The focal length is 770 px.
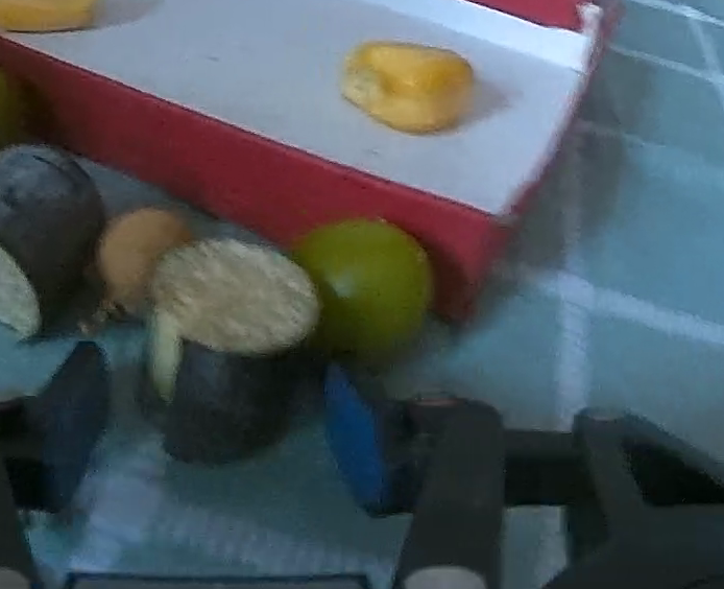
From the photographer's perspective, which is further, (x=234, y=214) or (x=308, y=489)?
(x=234, y=214)

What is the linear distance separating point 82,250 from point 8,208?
2.1cm

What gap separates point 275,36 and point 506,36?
0.356 ft

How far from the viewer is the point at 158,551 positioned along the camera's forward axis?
0.469ft

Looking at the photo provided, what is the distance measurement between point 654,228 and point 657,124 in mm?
86

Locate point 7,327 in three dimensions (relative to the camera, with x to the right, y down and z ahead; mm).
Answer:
(-85, 10, 175)

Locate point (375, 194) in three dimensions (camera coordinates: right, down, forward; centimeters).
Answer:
(0.3, -2.4, 18.9)

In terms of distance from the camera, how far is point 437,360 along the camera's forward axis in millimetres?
196

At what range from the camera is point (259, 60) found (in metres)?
0.295

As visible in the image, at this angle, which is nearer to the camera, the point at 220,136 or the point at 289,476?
the point at 289,476

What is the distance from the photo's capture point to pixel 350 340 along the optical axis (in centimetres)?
17.3

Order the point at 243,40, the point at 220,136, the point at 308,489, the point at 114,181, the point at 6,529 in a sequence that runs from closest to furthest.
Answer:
the point at 6,529 < the point at 308,489 < the point at 220,136 < the point at 114,181 < the point at 243,40

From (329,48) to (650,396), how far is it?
0.195 meters

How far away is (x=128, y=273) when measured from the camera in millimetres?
172

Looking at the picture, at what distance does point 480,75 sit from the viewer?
0.315 metres

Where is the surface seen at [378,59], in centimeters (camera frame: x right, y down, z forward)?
(0.7, -8.1, 26.4)

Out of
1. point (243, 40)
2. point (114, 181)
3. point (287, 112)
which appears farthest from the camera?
point (243, 40)

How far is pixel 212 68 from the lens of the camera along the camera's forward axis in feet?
0.937

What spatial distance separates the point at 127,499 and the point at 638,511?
10.9 cm

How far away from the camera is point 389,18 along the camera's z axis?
13.64 inches

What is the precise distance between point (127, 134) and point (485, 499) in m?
0.173

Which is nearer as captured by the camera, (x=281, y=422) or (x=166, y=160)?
(x=281, y=422)

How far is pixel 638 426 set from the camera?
90 mm
